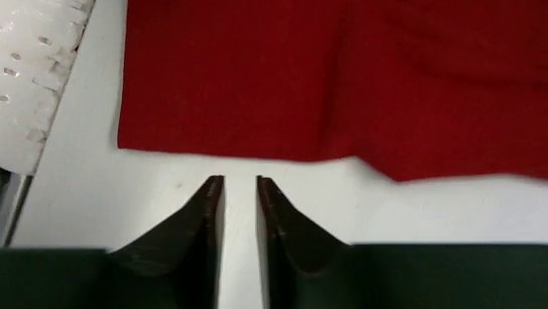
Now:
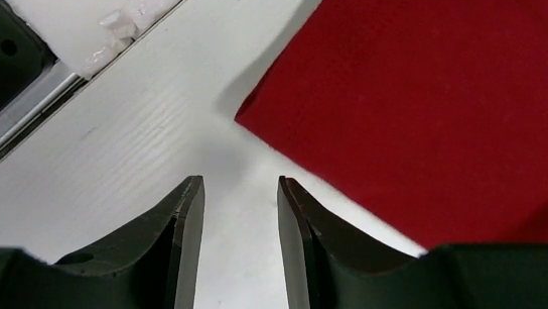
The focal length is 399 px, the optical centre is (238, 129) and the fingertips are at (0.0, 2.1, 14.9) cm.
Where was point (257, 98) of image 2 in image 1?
[124, 129]
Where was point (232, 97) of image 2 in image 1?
[112, 137]
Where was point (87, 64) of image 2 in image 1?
[26, 165]
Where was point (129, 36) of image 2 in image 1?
[42, 138]
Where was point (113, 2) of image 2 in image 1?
[23, 124]
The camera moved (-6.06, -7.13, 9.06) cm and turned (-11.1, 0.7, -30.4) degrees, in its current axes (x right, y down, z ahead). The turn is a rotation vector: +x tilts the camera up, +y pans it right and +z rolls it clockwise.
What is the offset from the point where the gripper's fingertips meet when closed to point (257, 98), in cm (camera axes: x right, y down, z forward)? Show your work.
Match in image 1: (124, 129)
Lens distortion: small
Without the rotation = (124, 129) rotated by (11.1, -0.7, 30.4) degrees = (152, -8)
Disparity in y = -8 − 98 = -106 px
Pixels from centre = -8 − 129 = -137 px
Depth = (focal length × move down − pixels from centre × move ahead) ÷ disparity = (399 × (-7.13) − (-137) × 9.06) ÷ (-106) = (-2844.87 − (-1241.22)) ÷ (-106) = -1603.65 ÷ (-106) = 15.1 cm
Right of the camera = (x − centre x) × depth ÷ focal length = (257 − 238) × 15.1 ÷ 399 = 0.7 cm
Down from the camera = (y − centre y) × depth ÷ focal length = (98 − 129) × 15.1 ÷ 399 = -1.2 cm
Offset = (right, down, depth) − fingertips = (0.7, -1.2, 15.1) − (0.0, 2.1, 14.9) = (0.7, -3.3, 0.2) cm
Between the fingers? no
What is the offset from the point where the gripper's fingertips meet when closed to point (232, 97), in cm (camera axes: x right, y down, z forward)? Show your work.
Match in image 1: (112, 137)
Lens distortion: small
Without the rotation = (112, 137) rotated by (11.1, -0.7, 30.4) degrees = (137, -7)
Disparity in y = -7 − 97 = -104 px
Pixels from centre = -7 − 129 = -136 px
Depth = (focal length × move down − pixels from centre × move ahead) ÷ disparity = (399 × (-7.13) − (-136) × 9.06) ÷ (-104) = (-2844.87 − (-1232.16)) ÷ (-104) = -1612.71 ÷ (-104) = 15.5 cm
Right of the camera = (x − centre x) × depth ÷ focal length = (232 − 238) × 15.5 ÷ 399 = -0.2 cm
Down from the camera = (y − centre y) × depth ÷ focal length = (97 − 129) × 15.5 ÷ 399 = -1.2 cm
Offset = (right, down, depth) − fingertips = (-0.2, -1.2, 15.5) − (0.0, 2.1, 14.9) = (-0.2, -3.3, 0.6) cm
Between the fingers? no
